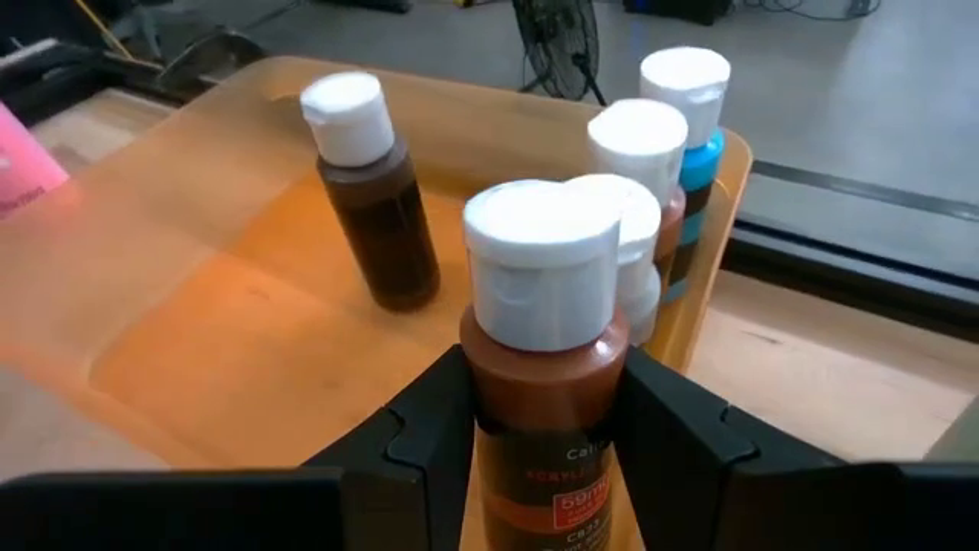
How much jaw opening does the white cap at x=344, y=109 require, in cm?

approx. 2.6 cm

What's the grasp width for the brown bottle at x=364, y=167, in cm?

approx. 3.1 cm

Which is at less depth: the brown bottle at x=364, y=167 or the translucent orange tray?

the brown bottle

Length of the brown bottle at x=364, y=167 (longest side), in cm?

approx. 10.1 cm

